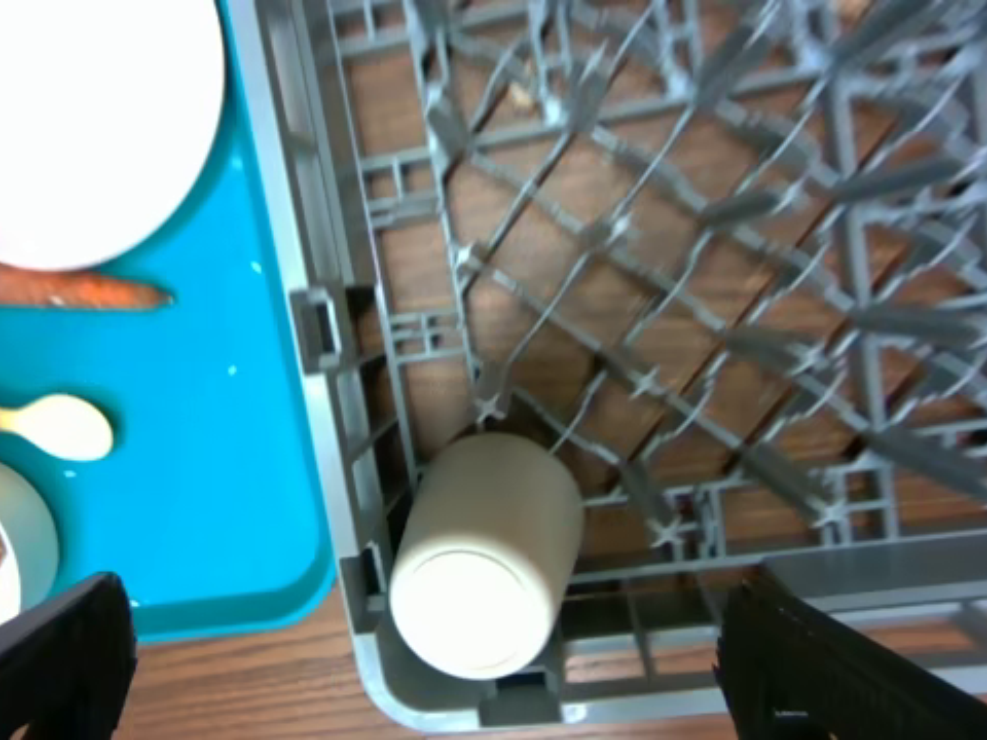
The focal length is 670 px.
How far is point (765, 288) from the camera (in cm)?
29.1
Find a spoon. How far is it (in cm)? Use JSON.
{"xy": [56, 422], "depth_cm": 34.3}
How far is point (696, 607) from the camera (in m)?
0.277
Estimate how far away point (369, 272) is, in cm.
29.6
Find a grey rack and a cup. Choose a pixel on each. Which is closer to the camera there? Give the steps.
Grey rack: at (975, 157), depth ≈ 26.3 cm
Cup: at (496, 525), depth ≈ 22.9 cm
Depths: 22.9 < 26.3
Answer: cup
